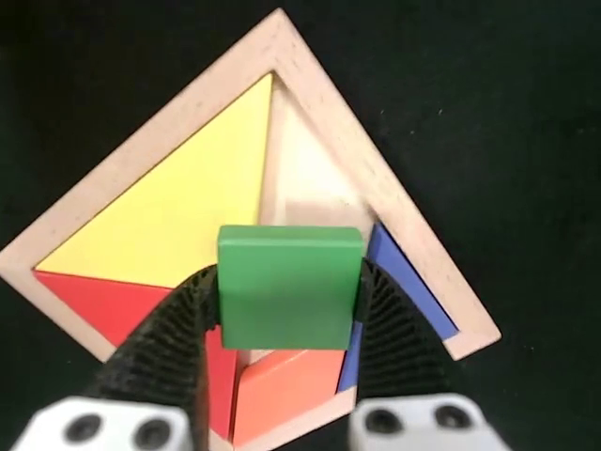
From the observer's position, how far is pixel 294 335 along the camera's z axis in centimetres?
12.6

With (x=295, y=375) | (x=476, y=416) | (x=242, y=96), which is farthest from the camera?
(x=295, y=375)

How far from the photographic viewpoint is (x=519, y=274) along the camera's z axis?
142 millimetres

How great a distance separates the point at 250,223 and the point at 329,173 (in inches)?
1.10

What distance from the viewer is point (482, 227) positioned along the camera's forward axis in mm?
136

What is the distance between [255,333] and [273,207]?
3.8 cm

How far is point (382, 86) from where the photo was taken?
0.394ft

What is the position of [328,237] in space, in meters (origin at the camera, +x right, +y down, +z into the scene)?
(0.009, 0.005, 0.115)

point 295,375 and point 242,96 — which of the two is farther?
point 295,375

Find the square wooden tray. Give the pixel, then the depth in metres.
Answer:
(319, 86), 0.115 metres

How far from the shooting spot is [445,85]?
0.12 meters

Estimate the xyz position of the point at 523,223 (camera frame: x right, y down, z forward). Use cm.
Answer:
(7.2, 0.1, 13.5)

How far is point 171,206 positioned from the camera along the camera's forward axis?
0.13 meters

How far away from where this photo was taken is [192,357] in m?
0.09

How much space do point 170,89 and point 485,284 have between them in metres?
0.12

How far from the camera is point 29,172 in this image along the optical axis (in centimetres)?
13.2

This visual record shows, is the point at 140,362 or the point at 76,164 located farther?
the point at 76,164

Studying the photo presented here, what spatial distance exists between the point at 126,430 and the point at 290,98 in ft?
0.28
